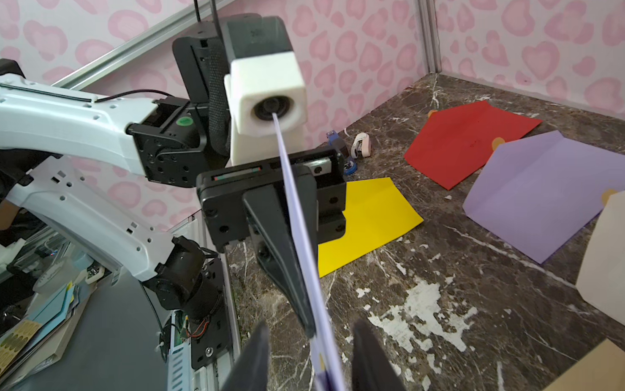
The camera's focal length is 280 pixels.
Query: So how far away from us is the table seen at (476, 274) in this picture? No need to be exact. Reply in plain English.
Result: Relative to the camera, the table seen at (476, 274) sits at a depth of 0.40 m.
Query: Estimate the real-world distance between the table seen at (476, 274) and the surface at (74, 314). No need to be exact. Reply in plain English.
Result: The Euclidean distance from the table seen at (476, 274) to the surface at (74, 314) measures 0.82 m.
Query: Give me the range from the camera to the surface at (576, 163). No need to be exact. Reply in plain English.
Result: From the lens, the surface at (576, 163) is about 0.44 m away.
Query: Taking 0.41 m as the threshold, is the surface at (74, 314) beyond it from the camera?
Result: yes
